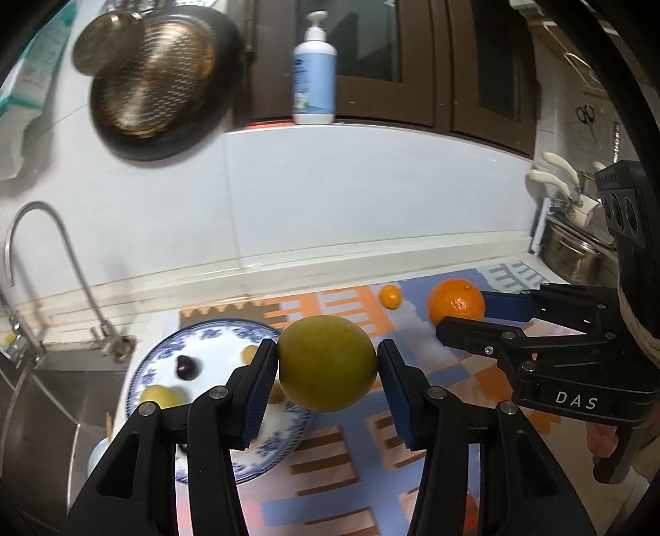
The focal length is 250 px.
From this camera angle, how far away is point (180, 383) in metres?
0.239

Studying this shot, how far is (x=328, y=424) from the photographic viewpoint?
8.49 inches

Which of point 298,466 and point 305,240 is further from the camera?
point 305,240

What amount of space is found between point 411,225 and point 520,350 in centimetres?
36.0

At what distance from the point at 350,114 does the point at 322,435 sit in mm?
447

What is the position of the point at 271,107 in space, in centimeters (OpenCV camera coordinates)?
(-8.6, -26.6, 31.9)

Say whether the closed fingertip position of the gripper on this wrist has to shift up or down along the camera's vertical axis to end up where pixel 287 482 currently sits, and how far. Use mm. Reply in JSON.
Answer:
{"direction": "down", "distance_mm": 137}

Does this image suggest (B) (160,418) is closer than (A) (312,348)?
Yes

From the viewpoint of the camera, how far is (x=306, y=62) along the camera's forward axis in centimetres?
24.6

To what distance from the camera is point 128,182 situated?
254 millimetres

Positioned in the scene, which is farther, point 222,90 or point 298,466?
point 222,90

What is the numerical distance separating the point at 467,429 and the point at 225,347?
291 millimetres

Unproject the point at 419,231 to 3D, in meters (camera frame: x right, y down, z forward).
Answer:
(0.167, -0.089, 0.433)

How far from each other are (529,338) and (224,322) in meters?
0.329

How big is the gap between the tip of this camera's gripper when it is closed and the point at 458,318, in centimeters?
8.2

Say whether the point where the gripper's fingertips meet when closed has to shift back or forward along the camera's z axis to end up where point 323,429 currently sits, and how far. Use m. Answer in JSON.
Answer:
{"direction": "forward", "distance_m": 0.081}

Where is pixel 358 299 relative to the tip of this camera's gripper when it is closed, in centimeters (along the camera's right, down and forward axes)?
(4.6, -0.5, 24.7)

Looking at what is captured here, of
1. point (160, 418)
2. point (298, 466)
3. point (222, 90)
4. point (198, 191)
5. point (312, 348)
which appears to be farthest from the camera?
point (198, 191)

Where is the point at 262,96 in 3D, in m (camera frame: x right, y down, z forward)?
(-0.100, -0.281, 0.305)

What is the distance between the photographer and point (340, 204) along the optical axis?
368mm

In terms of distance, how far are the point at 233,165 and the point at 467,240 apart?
45.3cm

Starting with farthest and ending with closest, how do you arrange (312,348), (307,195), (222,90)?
(307,195) → (222,90) → (312,348)

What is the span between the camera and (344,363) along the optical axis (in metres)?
0.103

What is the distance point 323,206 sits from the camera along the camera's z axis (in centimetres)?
36.4

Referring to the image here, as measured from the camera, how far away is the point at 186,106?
0.670 feet

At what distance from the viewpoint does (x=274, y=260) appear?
38.7 centimetres

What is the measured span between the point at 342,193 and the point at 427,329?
0.230 m
